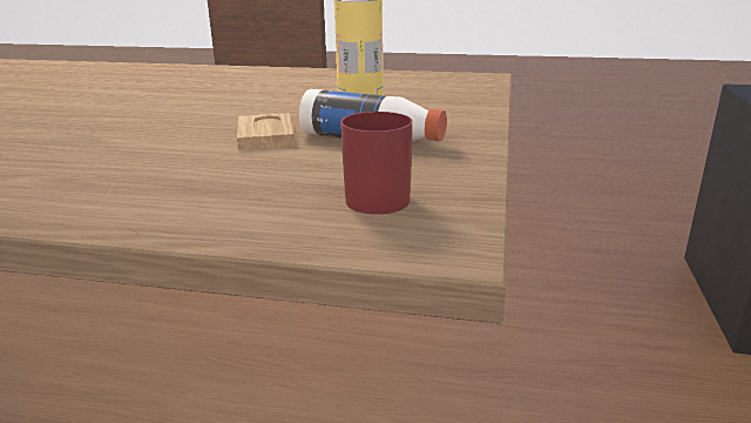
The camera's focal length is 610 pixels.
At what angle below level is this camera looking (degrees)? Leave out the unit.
25
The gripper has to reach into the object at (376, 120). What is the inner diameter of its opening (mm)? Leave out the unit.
52
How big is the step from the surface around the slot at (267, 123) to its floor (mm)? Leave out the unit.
3
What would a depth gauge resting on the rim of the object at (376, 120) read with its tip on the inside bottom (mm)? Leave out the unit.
59
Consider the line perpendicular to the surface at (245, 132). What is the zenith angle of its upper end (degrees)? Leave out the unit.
1
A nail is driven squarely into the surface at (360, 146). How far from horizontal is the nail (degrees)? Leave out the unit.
0
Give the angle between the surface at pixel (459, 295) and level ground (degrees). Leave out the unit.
90
